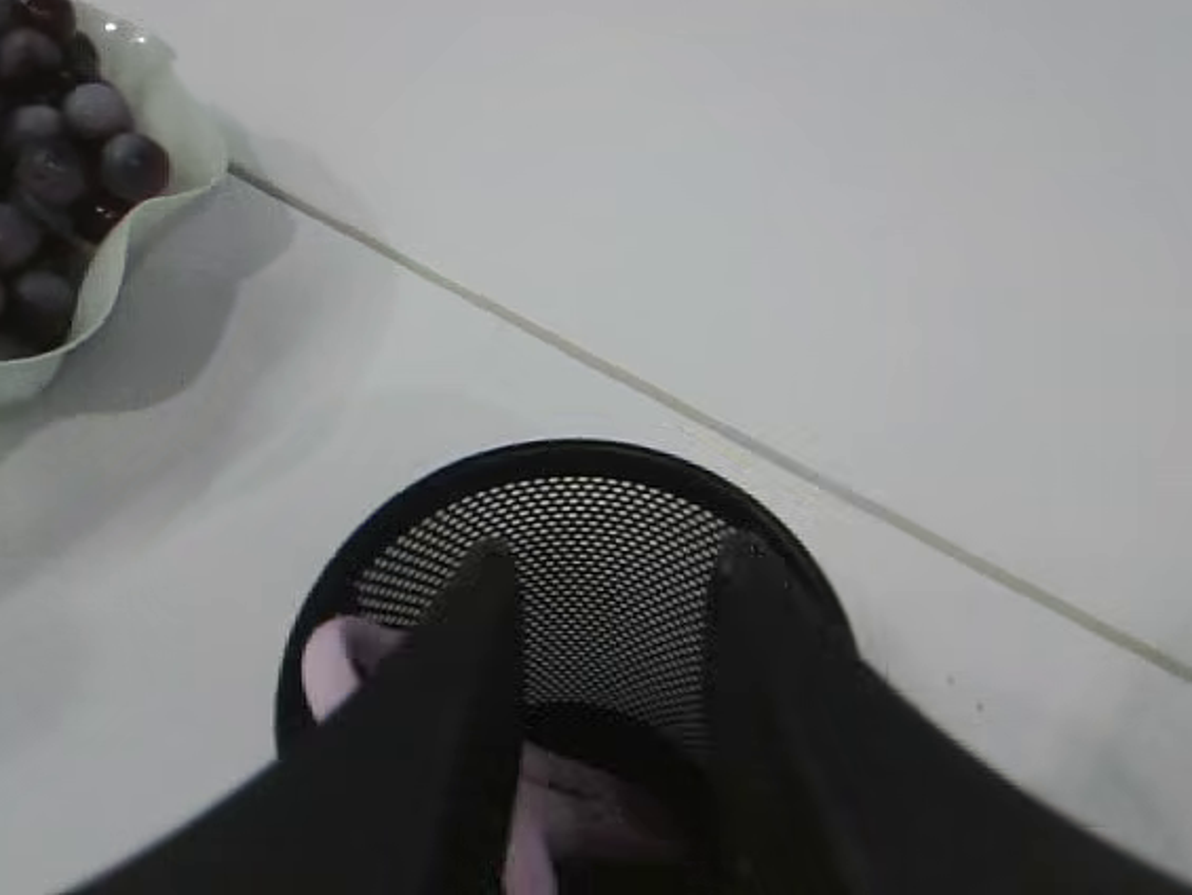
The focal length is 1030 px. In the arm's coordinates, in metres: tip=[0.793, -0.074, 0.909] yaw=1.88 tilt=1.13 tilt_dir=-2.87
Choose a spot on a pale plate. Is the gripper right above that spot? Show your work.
Pale plate: at (197, 146)
Going straight down, the gripper lands at: (548, 873)
Error right in the image: about -0.112 m
Error up in the image: about 0.194 m
Image right, in the arm's axes = (cos(yaw), sin(yaw)) = (cos(1.88), sin(1.88)) = (-0.304, 0.953)
Image up, in the arm's axes = (-sin(yaw), cos(yaw)) = (-0.953, -0.304)
Move = error right * image right + error up * image up = -0.112 * (-0.304, 0.953) + 0.194 * (-0.953, -0.304) = (-0.151, -0.166) m
New position = tip + move = (0.793, -0.074) + (-0.151, -0.166) = (0.642, -0.240) m
Distance to move = sqrt((-0.151)^2 + (-0.166)^2) = 0.224 m
Lined up (within 0.02 m)? 0.224 >= 0.02, so no
